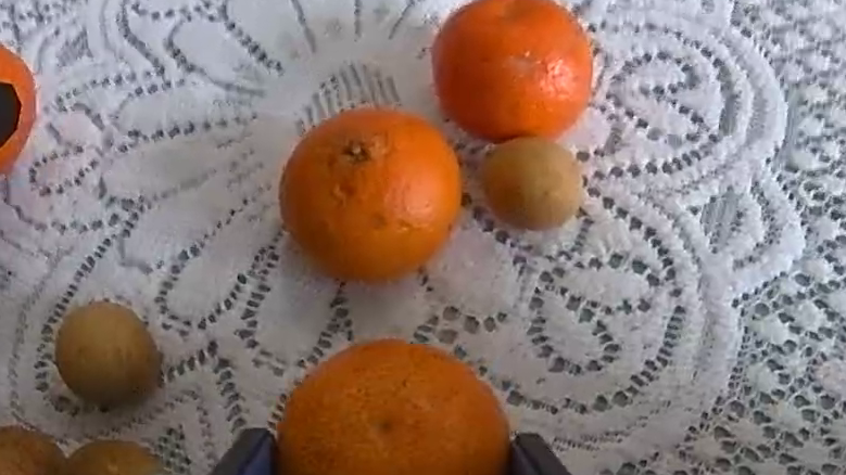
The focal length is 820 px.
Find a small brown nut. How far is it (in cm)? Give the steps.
Location: (108, 358)
Opposite edges: (80, 305), (129, 402)
Size in pixels = √((129 − 80)² + (402 − 305)²) = 109 px
Actual size ≈ 2.7 cm
Distance = focal length × actual size ÷ size in pixels = 820 × 2.7 ÷ 109 = 20.3 cm
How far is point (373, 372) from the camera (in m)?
0.144
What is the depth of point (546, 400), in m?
0.192
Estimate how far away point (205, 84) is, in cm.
25.4
